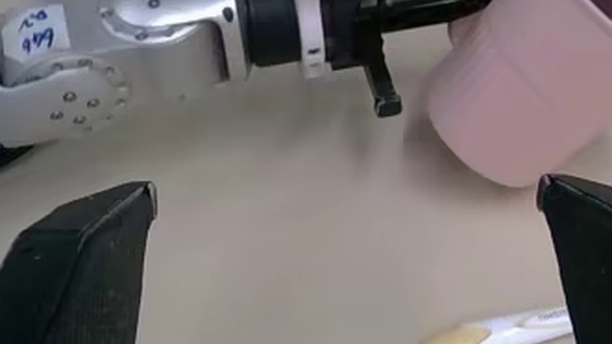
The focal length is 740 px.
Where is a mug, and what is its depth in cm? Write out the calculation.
Position in the image: (574, 43)
Edge pixels: (487, 7), (606, 126)
Apparent span = √((606 - 487)² + (126 - 7)²) = 168 px
Physical span ≈ 7.2 cm
Depth = focal length × physical span / apparent span = 740 × 7.2 / 168 = 31.7 cm
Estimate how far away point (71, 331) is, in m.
0.07
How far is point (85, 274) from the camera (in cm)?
7.4
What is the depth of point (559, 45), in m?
0.29
